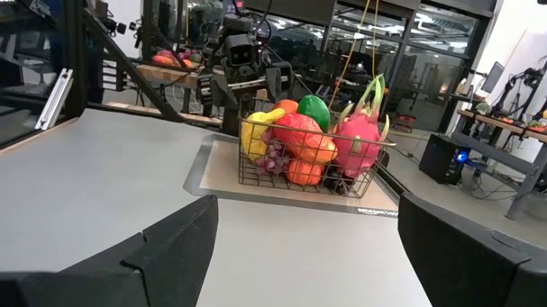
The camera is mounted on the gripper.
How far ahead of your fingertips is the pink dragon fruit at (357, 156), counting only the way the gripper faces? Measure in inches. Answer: 14.7in
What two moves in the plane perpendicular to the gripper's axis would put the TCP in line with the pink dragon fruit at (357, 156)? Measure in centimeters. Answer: right: 10.8cm and down: 11.6cm
